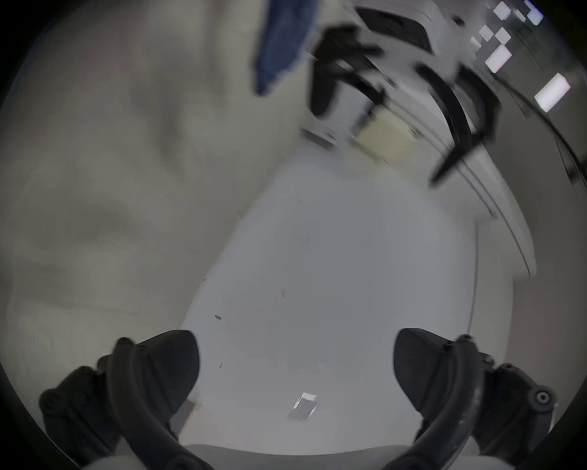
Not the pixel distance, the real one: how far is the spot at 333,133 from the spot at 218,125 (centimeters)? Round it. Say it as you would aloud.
One hundred twenty-four centimetres
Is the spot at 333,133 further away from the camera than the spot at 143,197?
Yes
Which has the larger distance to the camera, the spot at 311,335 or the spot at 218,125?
The spot at 311,335
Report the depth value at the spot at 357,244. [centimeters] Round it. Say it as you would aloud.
One hundred thirty-eight centimetres
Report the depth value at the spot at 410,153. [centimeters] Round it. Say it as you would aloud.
One hundred thirty-three centimetres
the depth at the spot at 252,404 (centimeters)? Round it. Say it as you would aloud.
Eighty-six centimetres
